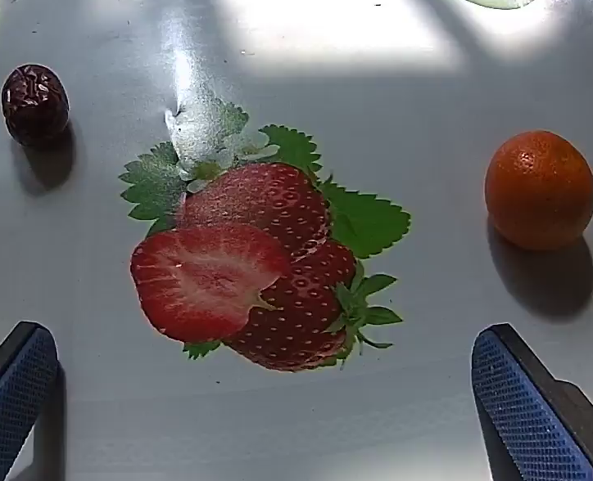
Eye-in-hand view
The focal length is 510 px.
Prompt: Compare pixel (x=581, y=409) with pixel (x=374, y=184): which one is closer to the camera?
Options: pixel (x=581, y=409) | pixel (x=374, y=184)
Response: pixel (x=581, y=409)

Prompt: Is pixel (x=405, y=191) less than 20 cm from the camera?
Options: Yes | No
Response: Yes

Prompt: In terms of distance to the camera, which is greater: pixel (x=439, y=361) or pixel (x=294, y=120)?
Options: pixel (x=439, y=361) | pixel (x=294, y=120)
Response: pixel (x=294, y=120)

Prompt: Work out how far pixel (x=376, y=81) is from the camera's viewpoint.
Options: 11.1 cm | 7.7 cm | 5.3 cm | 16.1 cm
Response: 16.1 cm

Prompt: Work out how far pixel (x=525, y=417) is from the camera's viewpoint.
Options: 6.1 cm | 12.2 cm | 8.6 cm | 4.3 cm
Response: 8.6 cm

